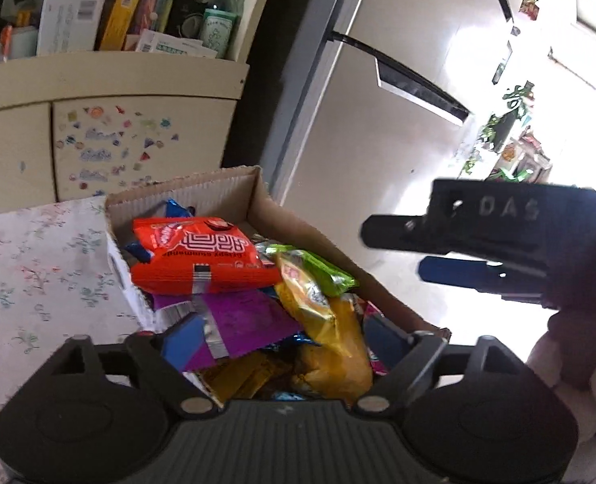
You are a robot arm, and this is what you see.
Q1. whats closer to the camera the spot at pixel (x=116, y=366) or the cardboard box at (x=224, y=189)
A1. spot at pixel (x=116, y=366)

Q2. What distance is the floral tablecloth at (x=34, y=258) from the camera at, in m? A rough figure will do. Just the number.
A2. 0.24

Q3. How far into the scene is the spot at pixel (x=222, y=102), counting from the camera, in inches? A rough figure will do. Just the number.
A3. 15

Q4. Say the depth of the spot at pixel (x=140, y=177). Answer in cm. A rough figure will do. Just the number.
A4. 39

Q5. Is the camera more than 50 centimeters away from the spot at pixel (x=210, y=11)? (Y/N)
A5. N

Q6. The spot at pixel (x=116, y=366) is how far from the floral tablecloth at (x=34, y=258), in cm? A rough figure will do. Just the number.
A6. 28

